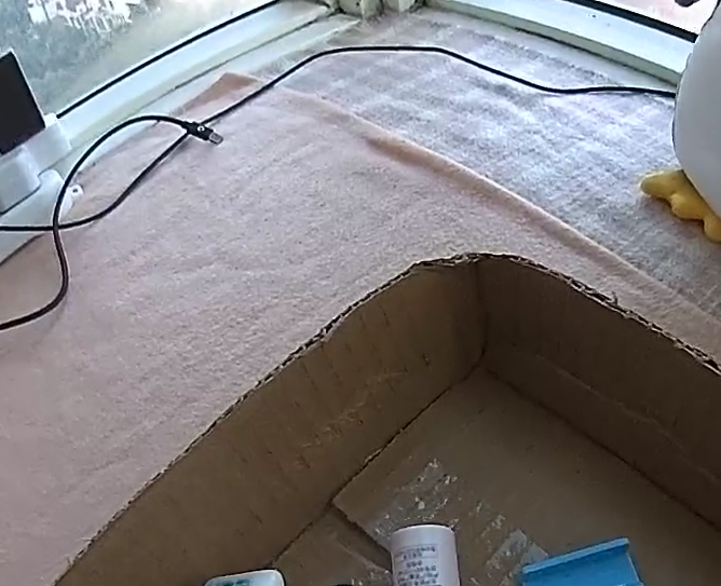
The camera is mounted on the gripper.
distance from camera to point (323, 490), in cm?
22.3
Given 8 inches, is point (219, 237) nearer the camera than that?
No.
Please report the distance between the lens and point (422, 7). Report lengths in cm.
56.5
